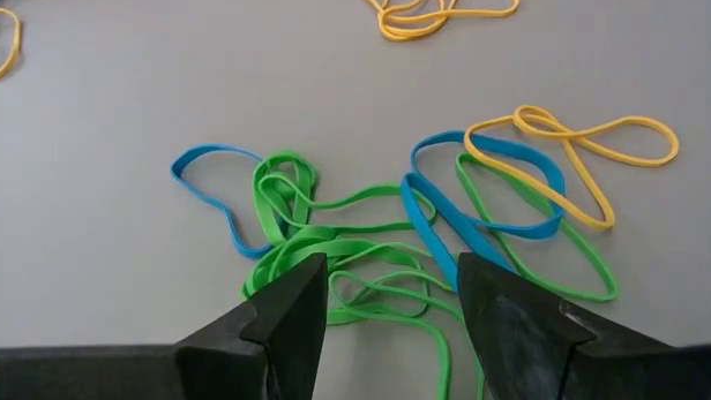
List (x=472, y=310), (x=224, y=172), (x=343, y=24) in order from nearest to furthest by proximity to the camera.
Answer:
(x=472, y=310), (x=224, y=172), (x=343, y=24)

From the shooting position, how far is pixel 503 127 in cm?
17.6

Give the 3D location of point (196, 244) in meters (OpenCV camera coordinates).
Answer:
(-0.069, 0.020, 0.163)

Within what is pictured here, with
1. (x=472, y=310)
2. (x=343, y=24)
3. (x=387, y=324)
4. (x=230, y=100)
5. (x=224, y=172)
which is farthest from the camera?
(x=343, y=24)

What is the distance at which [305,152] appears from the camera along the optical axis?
18.2cm

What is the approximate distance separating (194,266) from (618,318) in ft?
0.54

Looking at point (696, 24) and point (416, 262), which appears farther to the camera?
point (696, 24)

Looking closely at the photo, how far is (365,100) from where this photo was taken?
19.5 centimetres

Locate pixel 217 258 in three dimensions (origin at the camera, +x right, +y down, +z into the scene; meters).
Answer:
(-0.059, 0.025, 0.159)

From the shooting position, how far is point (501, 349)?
0.08 metres

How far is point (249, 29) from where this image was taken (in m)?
0.24

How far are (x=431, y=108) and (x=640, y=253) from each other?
4.24 inches

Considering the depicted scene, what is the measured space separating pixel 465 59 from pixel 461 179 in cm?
7.8

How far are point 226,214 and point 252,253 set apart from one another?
0.080 feet

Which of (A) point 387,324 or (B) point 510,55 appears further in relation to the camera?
(B) point 510,55

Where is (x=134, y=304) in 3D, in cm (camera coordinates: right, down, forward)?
(-9.1, 4.3, 15.2)

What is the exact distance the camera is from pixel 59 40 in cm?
25.4

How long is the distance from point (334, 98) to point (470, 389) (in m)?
0.15

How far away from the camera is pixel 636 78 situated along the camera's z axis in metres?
0.18

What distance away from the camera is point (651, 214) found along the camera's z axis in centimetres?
14.7

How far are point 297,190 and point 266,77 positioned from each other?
87 mm

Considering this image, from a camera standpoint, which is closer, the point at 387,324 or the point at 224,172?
the point at 387,324

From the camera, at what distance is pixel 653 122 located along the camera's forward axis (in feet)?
0.55
